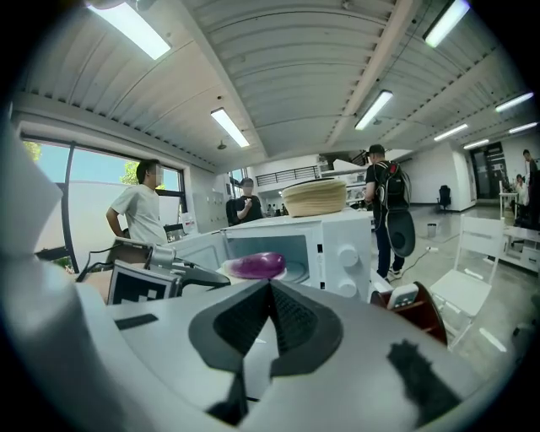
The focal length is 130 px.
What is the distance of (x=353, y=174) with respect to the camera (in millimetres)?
3335

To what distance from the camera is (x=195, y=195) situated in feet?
9.498

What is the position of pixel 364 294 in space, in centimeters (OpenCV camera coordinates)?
(19.9, 16.7, 21.0)

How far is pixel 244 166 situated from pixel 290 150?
1.481m

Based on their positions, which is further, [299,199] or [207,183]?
[207,183]

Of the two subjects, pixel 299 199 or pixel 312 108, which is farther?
pixel 312 108

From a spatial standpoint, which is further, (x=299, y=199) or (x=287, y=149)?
(x=287, y=149)

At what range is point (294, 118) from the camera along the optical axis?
2.170 m

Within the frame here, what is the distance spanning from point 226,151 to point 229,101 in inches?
67.26

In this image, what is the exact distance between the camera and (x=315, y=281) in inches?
11.61

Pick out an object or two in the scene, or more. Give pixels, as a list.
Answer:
- eggplant (257, 266)

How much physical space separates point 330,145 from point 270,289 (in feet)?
13.622

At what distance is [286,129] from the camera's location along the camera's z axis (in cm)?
252.5

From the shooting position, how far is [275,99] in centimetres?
164.5

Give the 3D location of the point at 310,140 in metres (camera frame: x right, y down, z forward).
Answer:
(1.052, -2.058, 3.099)

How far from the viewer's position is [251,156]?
361.7 cm

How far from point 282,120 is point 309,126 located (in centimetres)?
71.6

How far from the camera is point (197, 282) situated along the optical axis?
149 millimetres
